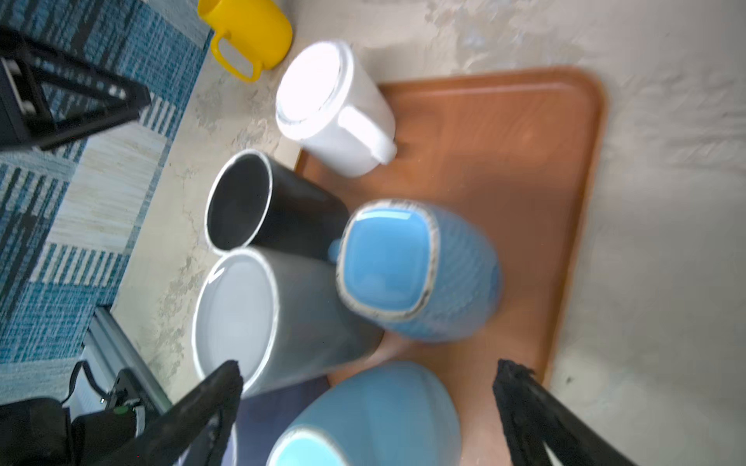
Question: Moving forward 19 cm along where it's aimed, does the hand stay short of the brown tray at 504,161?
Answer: nope

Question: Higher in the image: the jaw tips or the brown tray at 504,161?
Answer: the brown tray at 504,161

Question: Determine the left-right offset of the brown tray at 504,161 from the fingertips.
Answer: right by 4.2 in

